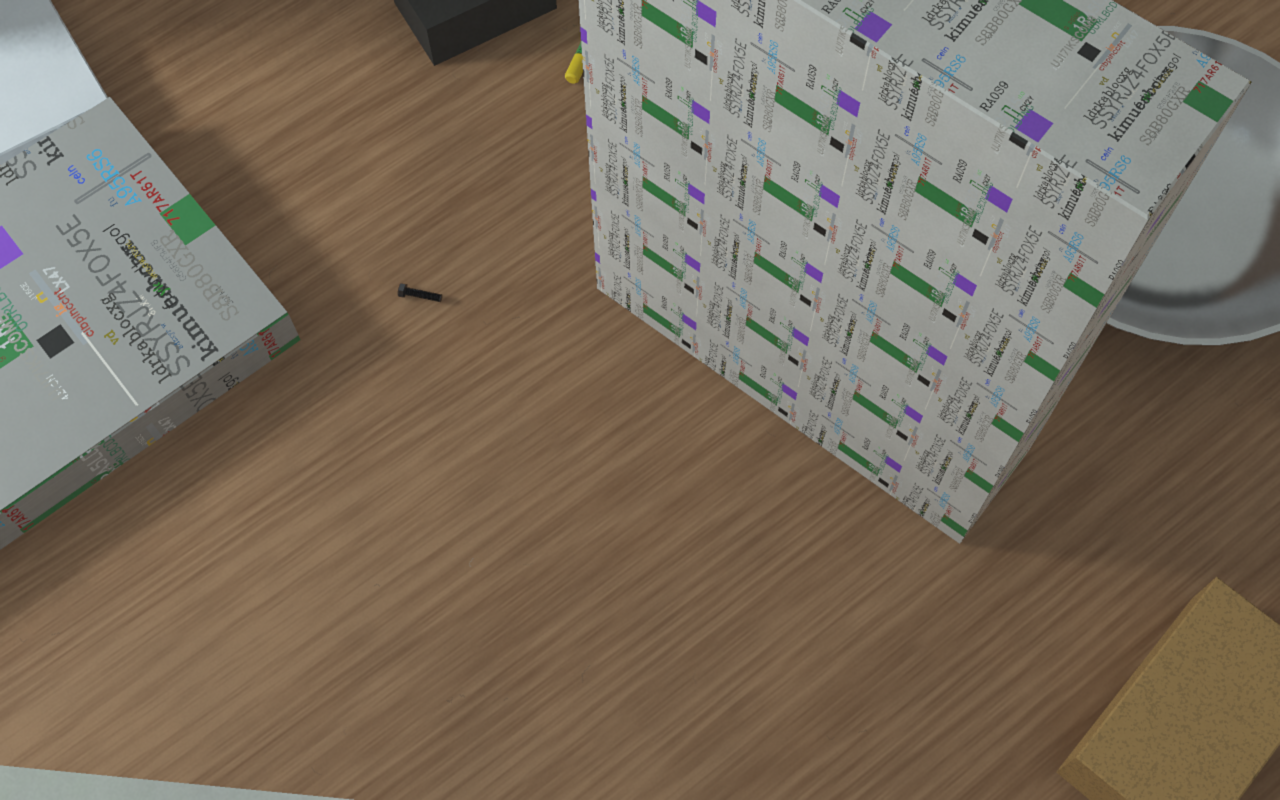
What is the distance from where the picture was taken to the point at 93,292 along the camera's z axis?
2.299 feet

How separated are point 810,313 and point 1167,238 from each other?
229 mm

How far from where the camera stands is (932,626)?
666mm

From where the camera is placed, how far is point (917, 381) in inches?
23.12

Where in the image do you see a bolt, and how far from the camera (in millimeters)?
(418, 293), 725 millimeters

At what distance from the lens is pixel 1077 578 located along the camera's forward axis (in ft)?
2.210

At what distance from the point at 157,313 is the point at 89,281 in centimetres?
3.6

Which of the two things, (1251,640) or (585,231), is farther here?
(585,231)

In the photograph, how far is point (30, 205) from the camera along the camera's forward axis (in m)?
0.719

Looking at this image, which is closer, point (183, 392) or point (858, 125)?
point (858, 125)

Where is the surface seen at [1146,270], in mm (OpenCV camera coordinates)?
(235, -60, 729)

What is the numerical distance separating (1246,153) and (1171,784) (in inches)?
12.29

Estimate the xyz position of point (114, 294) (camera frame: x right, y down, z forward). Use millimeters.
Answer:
(-235, -47, 700)

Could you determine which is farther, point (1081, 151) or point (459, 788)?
point (459, 788)

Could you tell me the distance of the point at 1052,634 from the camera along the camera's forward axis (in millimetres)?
664

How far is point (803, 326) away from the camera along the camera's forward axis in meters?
0.616

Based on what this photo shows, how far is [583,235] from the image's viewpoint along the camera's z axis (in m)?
0.742

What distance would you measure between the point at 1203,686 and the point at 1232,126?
0.282m
